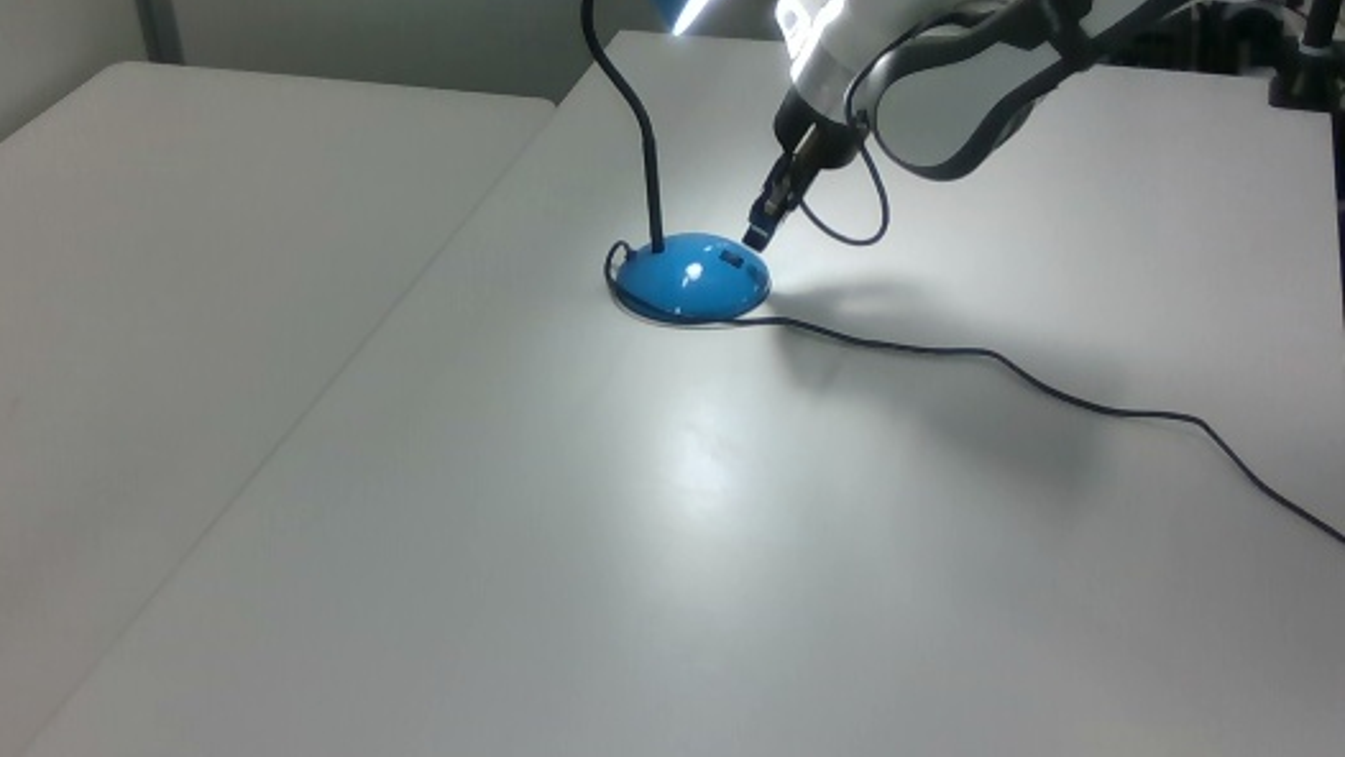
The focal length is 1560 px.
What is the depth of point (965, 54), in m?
1.03
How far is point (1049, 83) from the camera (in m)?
1.01
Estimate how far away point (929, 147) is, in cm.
107.0
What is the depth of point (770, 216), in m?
1.28
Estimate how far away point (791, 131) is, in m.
1.25
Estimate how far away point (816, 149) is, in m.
1.25
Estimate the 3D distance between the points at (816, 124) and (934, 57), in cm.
19.6
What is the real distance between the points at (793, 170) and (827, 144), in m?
0.04
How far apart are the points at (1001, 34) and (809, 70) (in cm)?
21.0
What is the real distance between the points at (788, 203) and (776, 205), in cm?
4.6
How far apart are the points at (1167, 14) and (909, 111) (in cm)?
17.2
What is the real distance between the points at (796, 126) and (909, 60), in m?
0.18
